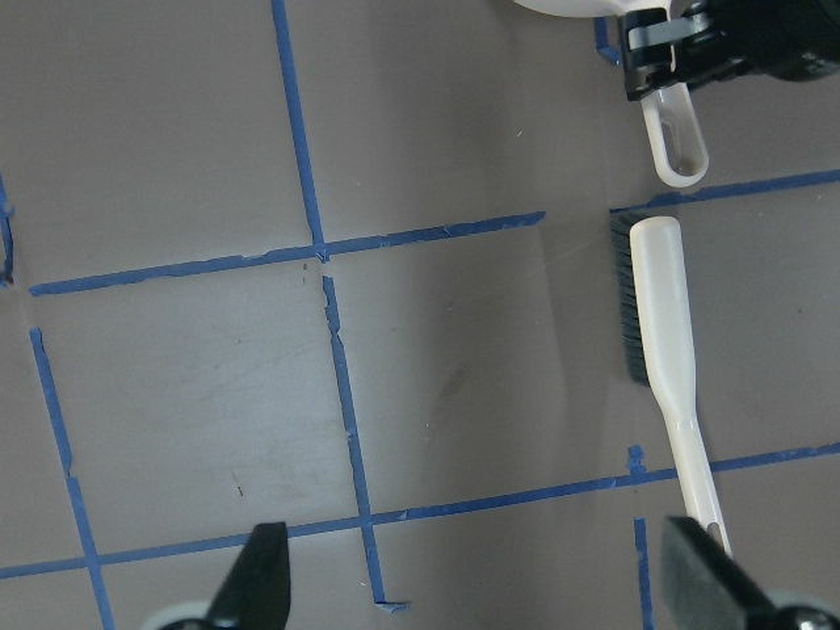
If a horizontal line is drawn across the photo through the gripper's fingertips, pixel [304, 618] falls below it.
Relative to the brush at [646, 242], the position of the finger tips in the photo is lower.
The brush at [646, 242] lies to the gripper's right.
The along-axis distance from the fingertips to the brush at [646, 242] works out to 31 centimeters.
